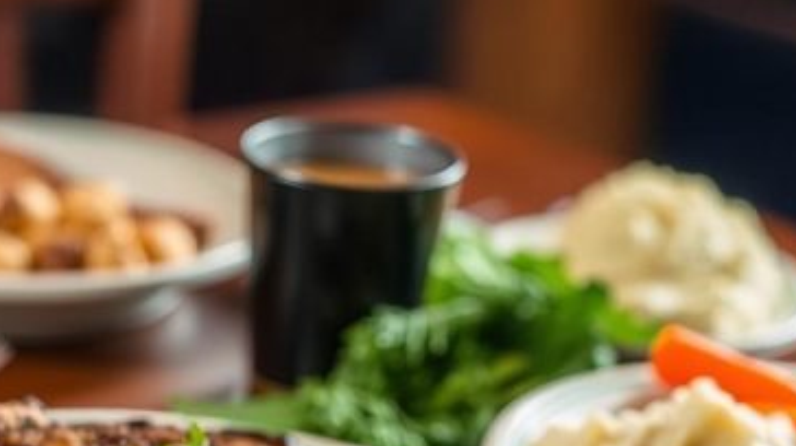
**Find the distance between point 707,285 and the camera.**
Maybe 1.25 metres.

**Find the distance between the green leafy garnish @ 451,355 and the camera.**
Maybe 1.17 metres.

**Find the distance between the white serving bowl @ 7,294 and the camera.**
Maybe 1.17 metres.

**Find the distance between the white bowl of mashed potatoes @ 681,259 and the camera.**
Maybe 1.26 metres.

